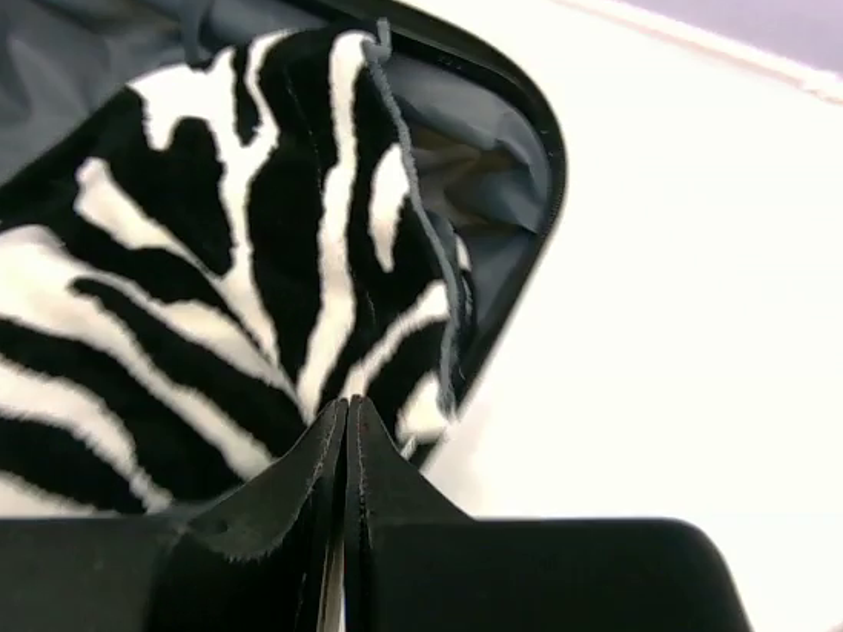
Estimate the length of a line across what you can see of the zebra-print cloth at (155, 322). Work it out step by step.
Real size ≈ 22.6 cm
Opposite edges: (99, 111), (202, 500)
Size in pixels = sqrt((202 - 99)^2 + (500 - 111)^2) = 402 px
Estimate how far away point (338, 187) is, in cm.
27.8
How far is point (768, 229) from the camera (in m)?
0.360
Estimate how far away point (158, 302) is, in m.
0.315
